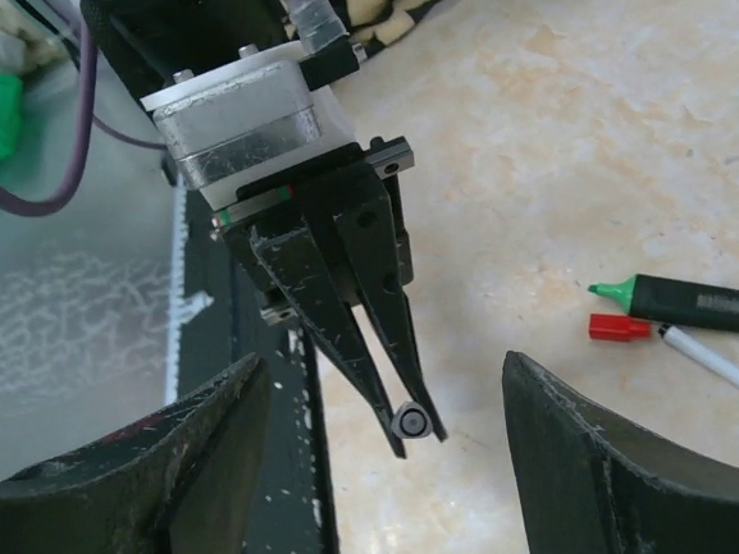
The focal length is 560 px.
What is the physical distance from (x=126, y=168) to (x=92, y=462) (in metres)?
0.622

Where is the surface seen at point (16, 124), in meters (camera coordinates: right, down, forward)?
(-0.479, -0.207, 0.781)

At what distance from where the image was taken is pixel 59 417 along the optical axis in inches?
19.64

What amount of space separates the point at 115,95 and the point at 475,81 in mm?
484

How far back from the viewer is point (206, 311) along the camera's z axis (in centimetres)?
47.8

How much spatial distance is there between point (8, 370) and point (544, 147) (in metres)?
0.545

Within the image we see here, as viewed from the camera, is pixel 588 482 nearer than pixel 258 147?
Yes

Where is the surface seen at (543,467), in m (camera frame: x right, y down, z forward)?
(0.034, 0.038, 0.106)

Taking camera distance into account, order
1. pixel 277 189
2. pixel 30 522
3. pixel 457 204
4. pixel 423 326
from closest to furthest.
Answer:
pixel 30 522 → pixel 277 189 → pixel 423 326 → pixel 457 204

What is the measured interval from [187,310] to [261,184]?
314mm

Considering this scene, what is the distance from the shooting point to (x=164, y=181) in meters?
0.592

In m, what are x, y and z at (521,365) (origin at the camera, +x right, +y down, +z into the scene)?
(0.037, 0.021, 0.132)

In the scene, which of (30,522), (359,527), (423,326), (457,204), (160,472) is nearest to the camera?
(30,522)

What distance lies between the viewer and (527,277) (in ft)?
1.214

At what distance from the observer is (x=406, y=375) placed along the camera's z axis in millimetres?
236

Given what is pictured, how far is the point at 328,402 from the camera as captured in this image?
39.4 cm

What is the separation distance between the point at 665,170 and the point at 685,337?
122 millimetres

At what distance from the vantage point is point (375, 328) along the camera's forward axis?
0.234 meters

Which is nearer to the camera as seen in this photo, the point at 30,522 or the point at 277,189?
the point at 30,522

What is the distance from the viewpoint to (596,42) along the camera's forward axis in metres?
0.434

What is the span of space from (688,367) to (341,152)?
23.4 cm

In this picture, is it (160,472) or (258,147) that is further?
(258,147)

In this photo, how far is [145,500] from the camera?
7.4 cm
